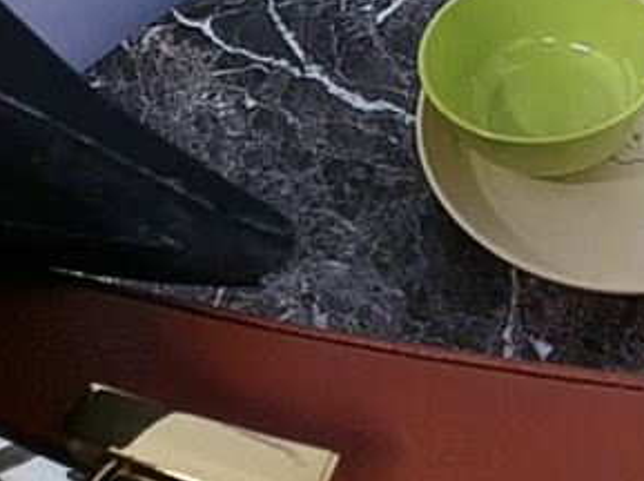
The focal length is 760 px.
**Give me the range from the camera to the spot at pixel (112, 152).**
The camera is 3.4in from the spot at pixel (112, 152).

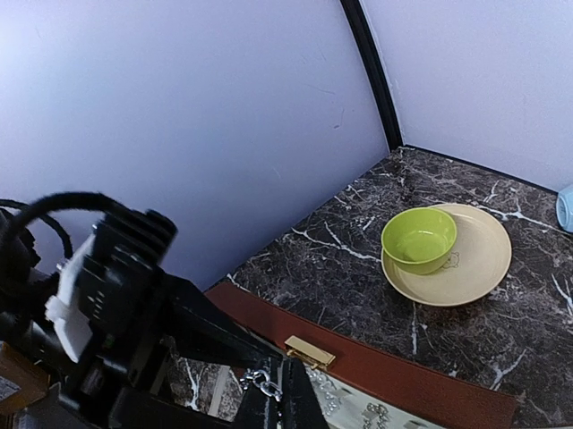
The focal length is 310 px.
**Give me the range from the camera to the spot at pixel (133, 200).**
The camera is 20.2in from the spot at pixel (133, 200).

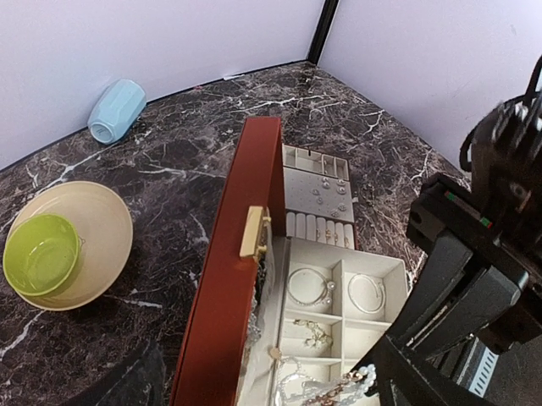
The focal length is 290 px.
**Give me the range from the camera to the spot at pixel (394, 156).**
The camera is 24.2in from the spot at pixel (394, 156).

